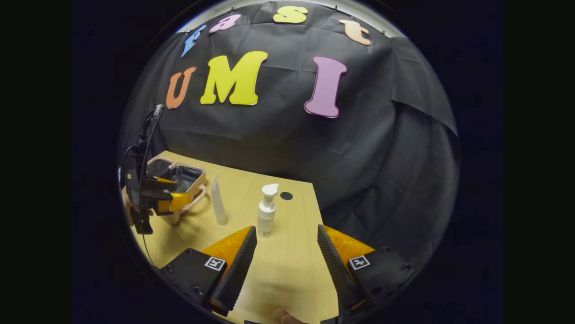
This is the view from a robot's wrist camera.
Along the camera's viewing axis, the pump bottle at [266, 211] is 14.4 in out.
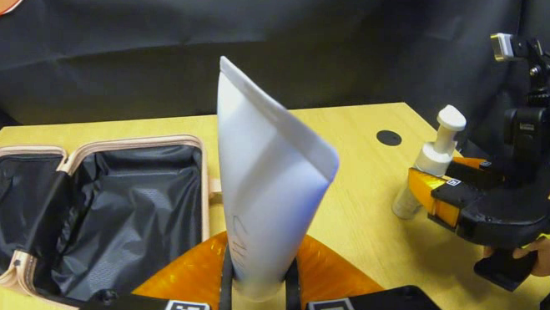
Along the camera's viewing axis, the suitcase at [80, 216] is 11.3 in out.
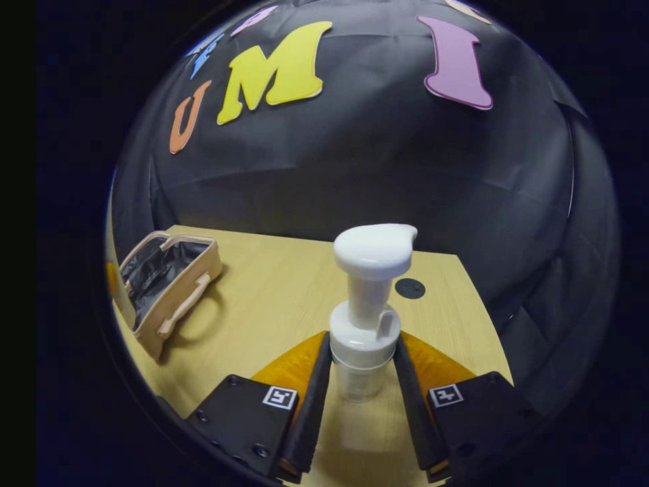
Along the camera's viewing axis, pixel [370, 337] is 4.1 in out.
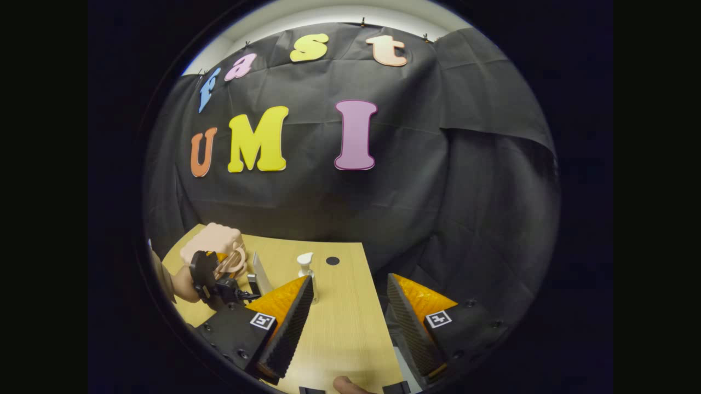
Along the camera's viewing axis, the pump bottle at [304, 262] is 16.2 in out.
